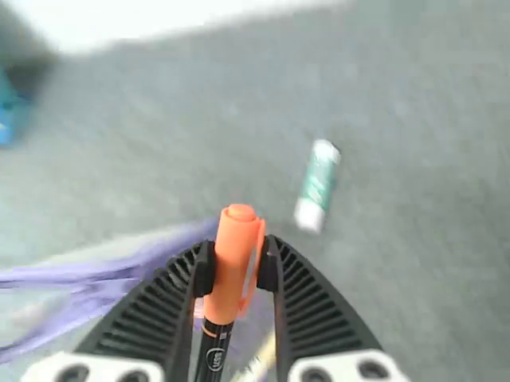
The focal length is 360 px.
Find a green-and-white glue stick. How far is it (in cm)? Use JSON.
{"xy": [312, 204], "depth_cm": 34.9}
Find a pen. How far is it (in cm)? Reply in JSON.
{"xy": [241, 228], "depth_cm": 12.2}
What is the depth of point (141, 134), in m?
0.465
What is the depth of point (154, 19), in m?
0.468
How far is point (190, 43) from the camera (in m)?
0.505
